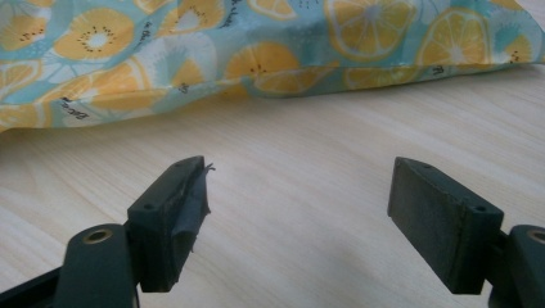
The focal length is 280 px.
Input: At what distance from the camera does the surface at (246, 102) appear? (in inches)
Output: approximately 6.9in
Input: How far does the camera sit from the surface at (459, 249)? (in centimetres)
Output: approximately 6.7cm
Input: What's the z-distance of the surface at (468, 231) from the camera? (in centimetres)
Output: approximately 6.5cm
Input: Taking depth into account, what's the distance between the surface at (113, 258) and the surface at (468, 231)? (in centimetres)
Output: approximately 7.8cm
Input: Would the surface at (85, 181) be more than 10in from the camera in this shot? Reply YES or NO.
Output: NO
